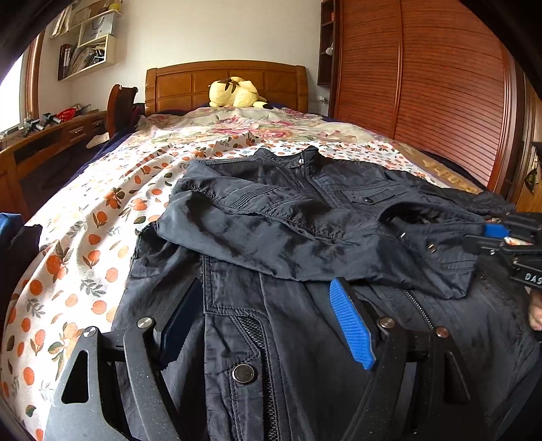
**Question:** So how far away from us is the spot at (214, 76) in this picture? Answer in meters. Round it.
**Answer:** 1.38 m.

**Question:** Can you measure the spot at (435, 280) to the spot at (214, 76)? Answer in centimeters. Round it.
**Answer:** 190 cm.

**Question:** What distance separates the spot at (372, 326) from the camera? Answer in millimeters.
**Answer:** 69 mm.

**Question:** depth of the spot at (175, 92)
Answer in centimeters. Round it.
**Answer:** 134 cm.

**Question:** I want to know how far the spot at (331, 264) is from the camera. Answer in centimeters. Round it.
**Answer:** 20 cm.

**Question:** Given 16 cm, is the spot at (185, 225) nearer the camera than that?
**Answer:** No.

